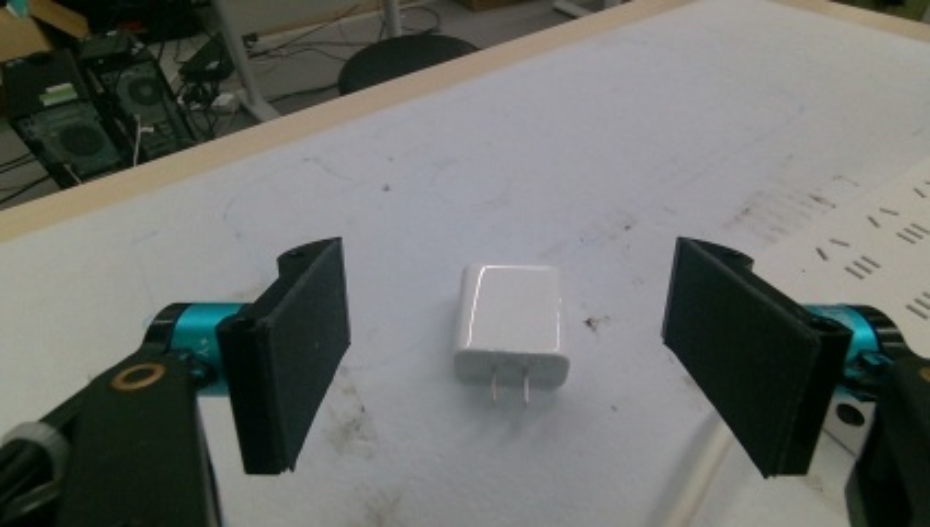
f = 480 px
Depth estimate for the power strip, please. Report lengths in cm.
21.4 cm

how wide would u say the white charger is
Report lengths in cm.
4.3 cm

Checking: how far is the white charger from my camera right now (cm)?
19.8 cm

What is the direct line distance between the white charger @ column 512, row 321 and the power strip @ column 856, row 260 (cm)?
16.1 cm

